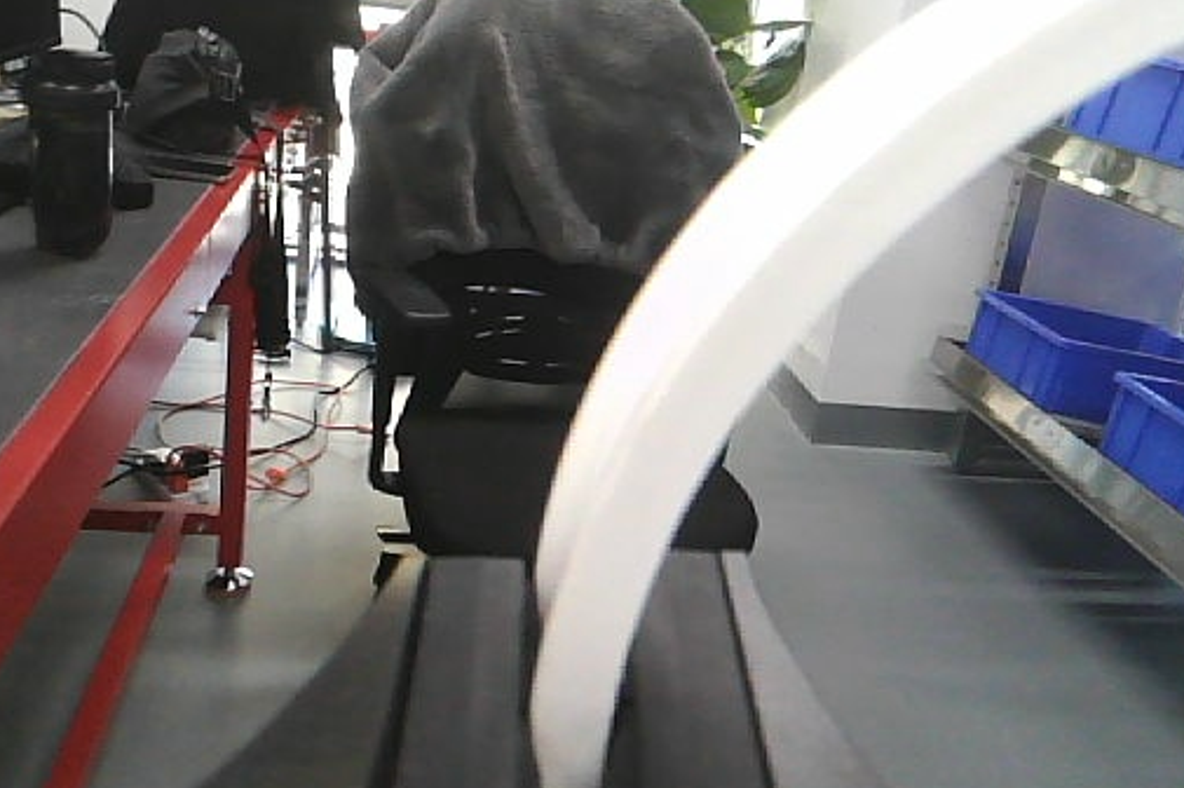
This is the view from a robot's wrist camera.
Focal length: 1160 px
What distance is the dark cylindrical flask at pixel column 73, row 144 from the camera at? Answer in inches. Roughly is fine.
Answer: About 46 inches from the camera.
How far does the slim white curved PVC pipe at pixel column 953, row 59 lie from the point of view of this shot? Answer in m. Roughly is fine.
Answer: It's roughly 0.08 meters from the lens.
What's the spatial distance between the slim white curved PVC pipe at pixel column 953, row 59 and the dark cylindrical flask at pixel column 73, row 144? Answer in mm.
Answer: Approximately 1214 millimeters.
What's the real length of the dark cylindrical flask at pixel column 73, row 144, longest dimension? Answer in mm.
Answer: It's 210 millimeters long.
